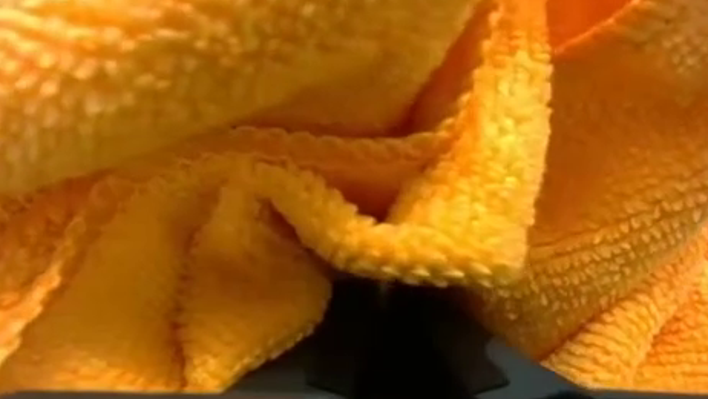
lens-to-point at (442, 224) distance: 7 cm
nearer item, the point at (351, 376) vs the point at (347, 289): the point at (351, 376)
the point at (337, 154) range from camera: 8 cm
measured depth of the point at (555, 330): 9 cm
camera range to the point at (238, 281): 8 cm
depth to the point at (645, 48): 8 cm
